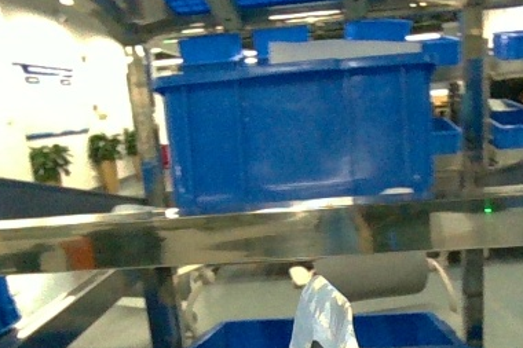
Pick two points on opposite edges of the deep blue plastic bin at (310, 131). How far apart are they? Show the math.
Actual size ≈ 32.3 cm
Edge pixels: (171, 145), (428, 121)
Size in the image = √((428 - 171)² + (145 - 121)²) = 258 px
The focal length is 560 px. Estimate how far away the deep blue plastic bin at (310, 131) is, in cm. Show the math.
Distance = focal length × actual size / size in the image = 560 × 32.3 / 258 = 70.1 cm
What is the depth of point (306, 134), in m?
0.696
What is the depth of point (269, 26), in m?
1.045
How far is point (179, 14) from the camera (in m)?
1.038
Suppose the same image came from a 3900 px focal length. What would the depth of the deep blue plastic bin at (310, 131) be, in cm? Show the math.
Distance = focal length × actual size / size in the image = 3900 × 32.3 / 258 = 488.3 cm
